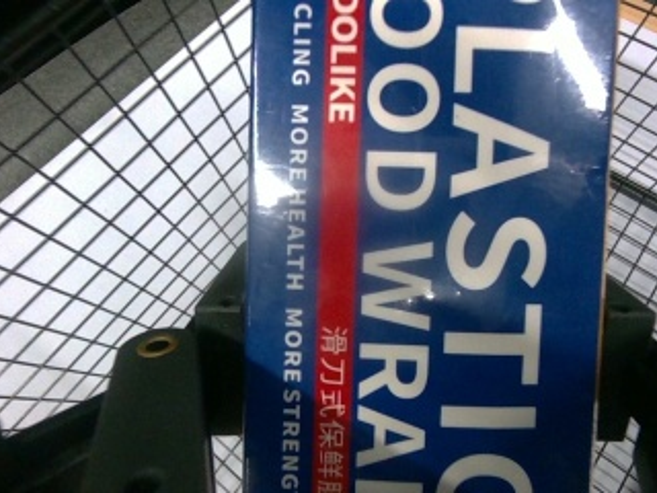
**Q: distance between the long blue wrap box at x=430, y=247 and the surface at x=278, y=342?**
~2.4 centimetres

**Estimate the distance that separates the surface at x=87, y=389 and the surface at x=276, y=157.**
~22.3 centimetres

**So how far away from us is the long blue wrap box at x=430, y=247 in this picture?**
~5.6 centimetres

